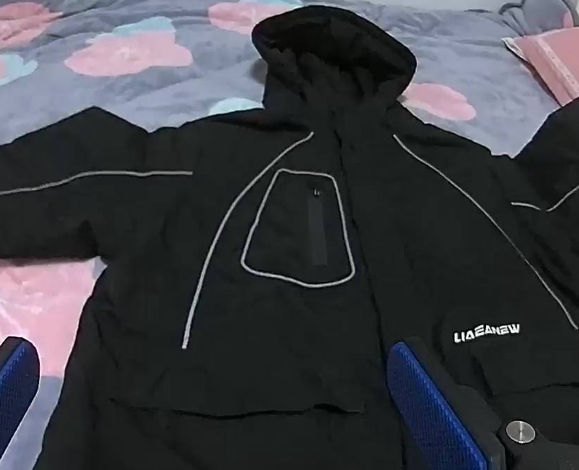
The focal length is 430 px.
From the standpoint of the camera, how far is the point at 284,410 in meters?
0.283

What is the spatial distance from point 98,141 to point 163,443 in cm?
34.3

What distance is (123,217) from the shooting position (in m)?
0.368

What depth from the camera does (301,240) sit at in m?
0.414

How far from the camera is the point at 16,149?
0.445m

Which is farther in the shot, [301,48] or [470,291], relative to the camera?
[301,48]

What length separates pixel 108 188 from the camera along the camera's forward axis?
393mm

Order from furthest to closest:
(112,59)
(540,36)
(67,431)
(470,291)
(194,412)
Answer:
(540,36) > (112,59) > (470,291) > (194,412) > (67,431)

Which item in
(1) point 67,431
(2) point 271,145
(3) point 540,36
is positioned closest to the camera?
(1) point 67,431

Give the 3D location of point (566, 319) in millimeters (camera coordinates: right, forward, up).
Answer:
(281, 364, -85)

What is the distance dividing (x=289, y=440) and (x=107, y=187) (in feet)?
0.946

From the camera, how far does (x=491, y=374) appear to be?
316 millimetres

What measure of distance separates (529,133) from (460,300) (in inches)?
17.56

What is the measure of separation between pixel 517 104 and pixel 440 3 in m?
0.456

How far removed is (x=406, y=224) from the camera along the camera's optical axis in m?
0.450

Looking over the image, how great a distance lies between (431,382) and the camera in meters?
0.093

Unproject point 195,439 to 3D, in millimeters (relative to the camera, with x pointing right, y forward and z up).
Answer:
(-56, 253, -133)

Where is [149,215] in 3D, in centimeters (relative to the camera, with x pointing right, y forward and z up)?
(-12.7, 37.8, 1.8)

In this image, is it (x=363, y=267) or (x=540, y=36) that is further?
(x=540, y=36)

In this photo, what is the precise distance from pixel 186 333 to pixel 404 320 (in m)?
0.181

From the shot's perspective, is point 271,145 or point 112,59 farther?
point 112,59

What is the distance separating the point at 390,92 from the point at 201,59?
1.095 feet

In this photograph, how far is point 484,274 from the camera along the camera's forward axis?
406 millimetres
